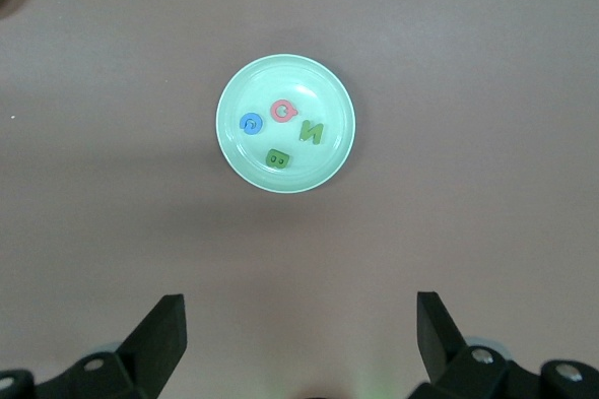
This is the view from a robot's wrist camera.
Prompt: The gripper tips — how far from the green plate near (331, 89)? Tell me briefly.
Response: 0.431 m.

